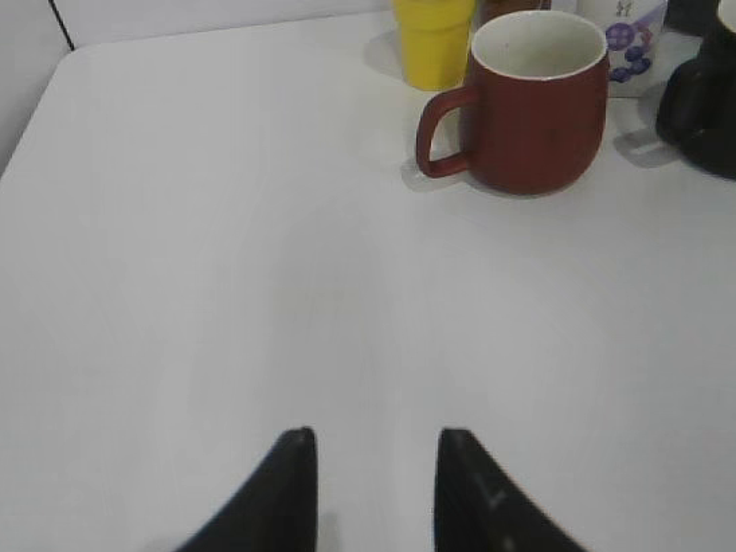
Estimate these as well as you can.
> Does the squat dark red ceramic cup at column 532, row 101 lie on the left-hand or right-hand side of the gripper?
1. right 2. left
1.
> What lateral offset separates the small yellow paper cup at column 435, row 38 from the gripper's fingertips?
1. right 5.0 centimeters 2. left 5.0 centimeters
1.
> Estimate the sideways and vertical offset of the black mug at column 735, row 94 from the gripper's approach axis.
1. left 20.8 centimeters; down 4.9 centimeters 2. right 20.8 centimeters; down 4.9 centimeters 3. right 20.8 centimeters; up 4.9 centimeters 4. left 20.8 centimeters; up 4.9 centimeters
3.
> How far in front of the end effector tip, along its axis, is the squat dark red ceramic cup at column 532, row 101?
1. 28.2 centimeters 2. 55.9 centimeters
1.
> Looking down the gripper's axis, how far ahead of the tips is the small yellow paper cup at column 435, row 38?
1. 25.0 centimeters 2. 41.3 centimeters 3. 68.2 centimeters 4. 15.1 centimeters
2.
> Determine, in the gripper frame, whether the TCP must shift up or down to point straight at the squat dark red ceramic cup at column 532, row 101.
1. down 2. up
2.
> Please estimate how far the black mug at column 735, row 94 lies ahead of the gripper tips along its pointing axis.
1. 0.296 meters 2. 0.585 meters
1.
